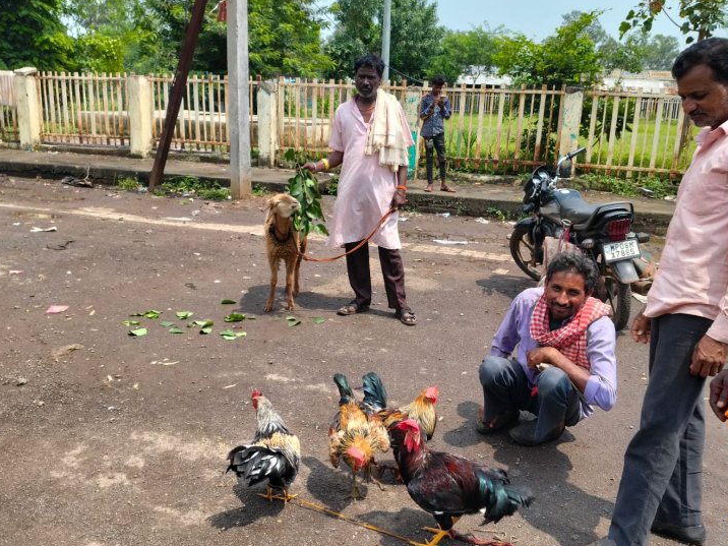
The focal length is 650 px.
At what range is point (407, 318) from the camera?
549 centimetres

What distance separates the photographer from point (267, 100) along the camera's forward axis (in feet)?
41.1

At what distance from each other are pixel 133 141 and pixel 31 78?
2.97 meters

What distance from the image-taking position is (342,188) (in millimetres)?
5475

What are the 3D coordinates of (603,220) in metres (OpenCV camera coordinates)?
(1.94, -0.43, 5.30)

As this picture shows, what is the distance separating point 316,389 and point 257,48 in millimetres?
23749

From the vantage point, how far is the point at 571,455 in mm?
3640

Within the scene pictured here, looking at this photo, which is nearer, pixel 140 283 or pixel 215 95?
pixel 140 283

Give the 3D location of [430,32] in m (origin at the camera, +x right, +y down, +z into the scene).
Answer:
(3.92, -14.19, 38.48)

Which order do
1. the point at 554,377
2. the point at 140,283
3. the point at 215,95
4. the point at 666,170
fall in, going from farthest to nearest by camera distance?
1. the point at 215,95
2. the point at 666,170
3. the point at 140,283
4. the point at 554,377

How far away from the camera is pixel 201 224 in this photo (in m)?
9.05

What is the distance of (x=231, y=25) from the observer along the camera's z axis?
997cm

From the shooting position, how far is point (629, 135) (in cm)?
1228

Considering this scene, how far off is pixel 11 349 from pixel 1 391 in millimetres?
705

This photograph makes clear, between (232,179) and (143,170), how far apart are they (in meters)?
2.40

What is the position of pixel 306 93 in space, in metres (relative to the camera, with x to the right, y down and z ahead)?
(-1.09, -3.42, 12.42)

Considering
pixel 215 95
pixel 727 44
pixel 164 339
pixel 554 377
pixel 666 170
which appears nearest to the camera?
pixel 727 44

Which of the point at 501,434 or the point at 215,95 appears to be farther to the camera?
the point at 215,95

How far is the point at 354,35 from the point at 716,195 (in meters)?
38.2

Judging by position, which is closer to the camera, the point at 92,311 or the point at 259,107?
the point at 92,311

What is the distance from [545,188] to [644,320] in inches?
155

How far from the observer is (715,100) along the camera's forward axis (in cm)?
235

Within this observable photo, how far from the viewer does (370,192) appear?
5397 millimetres
